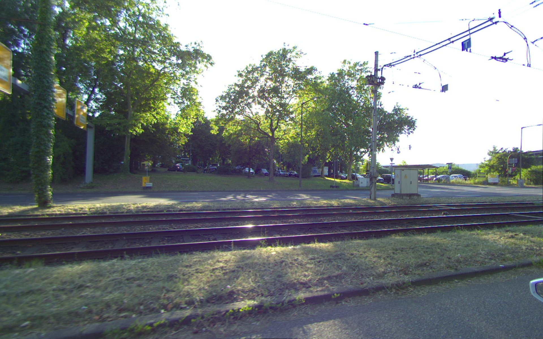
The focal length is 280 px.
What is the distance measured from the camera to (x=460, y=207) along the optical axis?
13246mm

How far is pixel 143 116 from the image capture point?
89.8ft

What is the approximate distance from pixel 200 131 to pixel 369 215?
60.1 metres

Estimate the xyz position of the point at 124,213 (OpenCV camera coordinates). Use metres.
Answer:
(-5.02, 1.37, 9.39)

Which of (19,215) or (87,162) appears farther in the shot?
(87,162)

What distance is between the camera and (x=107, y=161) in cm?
2992

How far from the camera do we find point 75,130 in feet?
93.5

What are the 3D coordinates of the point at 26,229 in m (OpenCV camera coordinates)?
(-6.43, 1.45, 7.23)

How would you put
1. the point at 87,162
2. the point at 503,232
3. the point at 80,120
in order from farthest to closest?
the point at 87,162 > the point at 80,120 > the point at 503,232

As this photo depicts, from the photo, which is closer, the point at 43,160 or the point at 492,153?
the point at 43,160

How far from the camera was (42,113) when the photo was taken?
990cm

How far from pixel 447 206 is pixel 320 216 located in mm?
7130

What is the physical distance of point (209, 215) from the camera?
10.1 m

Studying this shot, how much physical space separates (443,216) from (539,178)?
212 feet

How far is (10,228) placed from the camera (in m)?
7.11

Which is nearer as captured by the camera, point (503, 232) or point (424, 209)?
point (503, 232)

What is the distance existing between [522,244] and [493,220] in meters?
4.09

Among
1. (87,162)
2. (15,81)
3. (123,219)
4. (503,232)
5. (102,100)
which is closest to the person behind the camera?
(503,232)

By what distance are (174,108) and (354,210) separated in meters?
28.9

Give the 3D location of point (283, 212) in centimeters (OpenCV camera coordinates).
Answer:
(40, 158, 1115)

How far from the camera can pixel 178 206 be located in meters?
10.9

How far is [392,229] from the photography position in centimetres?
735

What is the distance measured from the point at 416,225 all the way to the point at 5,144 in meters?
34.9
